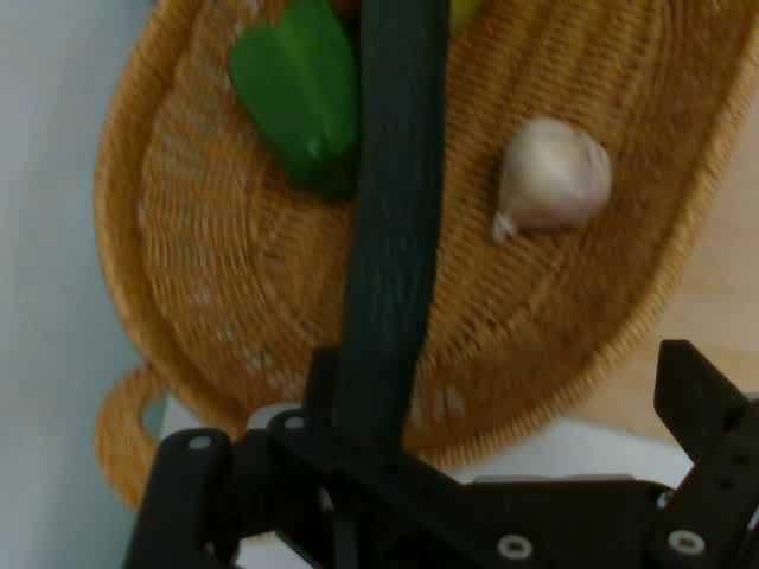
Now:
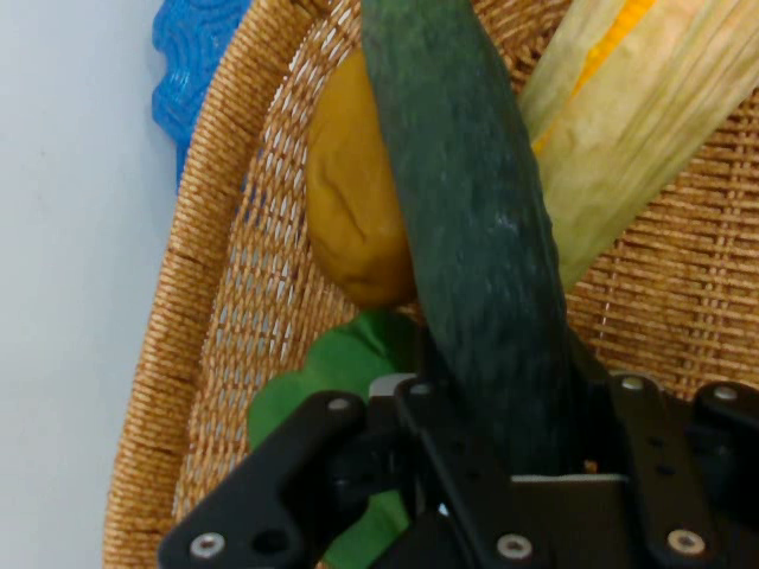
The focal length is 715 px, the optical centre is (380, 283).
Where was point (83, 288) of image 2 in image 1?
[62, 31]
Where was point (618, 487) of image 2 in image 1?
on the gripper
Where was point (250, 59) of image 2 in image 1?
out of view
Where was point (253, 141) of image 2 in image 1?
out of view
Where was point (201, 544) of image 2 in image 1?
on the gripper
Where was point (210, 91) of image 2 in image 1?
out of view
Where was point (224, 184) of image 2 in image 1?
out of view
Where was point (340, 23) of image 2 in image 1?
out of view
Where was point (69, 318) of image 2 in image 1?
[47, 49]
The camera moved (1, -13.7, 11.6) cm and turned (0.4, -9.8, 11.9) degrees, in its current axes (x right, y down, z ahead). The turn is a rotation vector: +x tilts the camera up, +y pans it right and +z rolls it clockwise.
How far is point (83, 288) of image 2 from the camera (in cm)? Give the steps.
Match in image 1: (62, 31)
Lens distortion: small
With the camera's turn undone = (62, 31) rotated by (-0.4, 9.8, -11.9) degrees = (158, 106)
Parallax in y = 106 − 288 = -182 px
Pixels from centre = 106 − 283 = -177 px
Depth = (focal length × move down − pixels from centre × move ahead) ÷ parallax = (715 × (-13.7) − (-177) × 11.6) ÷ (-182) = (-9795.5 − (-2053.2)) ÷ (-182) = -7742.3 ÷ (-182) = 42.5 cm
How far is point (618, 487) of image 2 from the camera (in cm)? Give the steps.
Match in image 1: it moves with the camera, so can't triangulate
Depth ≈ 11.5 cm
